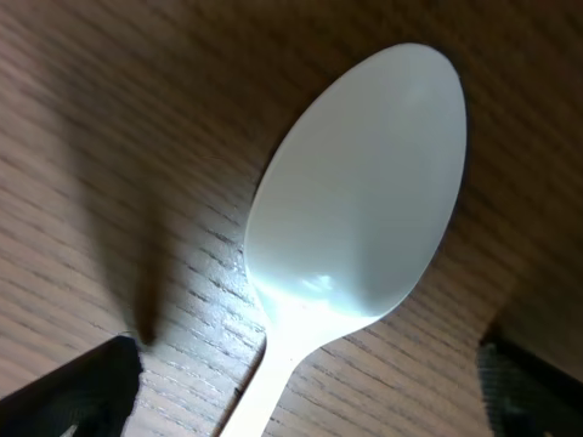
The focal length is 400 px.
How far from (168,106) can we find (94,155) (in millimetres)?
19

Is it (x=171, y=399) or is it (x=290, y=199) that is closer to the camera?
(x=290, y=199)

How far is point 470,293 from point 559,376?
2.3 cm

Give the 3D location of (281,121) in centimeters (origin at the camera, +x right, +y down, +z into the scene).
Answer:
(-0.2, -1.8, 7.3)

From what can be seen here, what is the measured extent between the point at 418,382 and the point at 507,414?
23mm

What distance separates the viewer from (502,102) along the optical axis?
0.225ft

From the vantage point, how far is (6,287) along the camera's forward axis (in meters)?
0.095

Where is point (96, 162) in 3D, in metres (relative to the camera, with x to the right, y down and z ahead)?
(-0.039, -0.011, 0.079)

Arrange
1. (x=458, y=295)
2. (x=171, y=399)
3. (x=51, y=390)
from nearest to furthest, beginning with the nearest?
1. (x=51, y=390)
2. (x=458, y=295)
3. (x=171, y=399)

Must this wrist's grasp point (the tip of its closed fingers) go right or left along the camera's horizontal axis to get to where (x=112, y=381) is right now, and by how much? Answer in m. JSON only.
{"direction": "left", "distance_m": 0.041}

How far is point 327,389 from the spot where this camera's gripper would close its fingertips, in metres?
0.015

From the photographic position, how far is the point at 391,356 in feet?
0.316

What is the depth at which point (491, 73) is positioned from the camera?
0.219ft

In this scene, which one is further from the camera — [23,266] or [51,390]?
[23,266]

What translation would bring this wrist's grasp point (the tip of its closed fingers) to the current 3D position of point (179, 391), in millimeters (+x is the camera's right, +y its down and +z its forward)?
(-33, 13, 12)

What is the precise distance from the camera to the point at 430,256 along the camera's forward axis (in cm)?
8.3

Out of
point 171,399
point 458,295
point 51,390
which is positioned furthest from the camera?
point 171,399

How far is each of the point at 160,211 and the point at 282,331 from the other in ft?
0.127

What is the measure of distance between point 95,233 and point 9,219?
0.019 m

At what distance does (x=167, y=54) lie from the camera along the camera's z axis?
2.74 inches

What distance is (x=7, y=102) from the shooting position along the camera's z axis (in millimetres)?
75

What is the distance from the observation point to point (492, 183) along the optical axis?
2.96 inches

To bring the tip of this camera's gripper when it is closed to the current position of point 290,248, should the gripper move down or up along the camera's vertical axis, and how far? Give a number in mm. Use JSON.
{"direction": "up", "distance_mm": 28}

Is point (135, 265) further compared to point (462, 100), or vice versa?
point (135, 265)

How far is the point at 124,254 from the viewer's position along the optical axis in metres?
0.089

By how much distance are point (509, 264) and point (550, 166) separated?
0.022 m

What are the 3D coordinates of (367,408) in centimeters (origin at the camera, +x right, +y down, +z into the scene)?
(2.0, 5.1, 10.5)
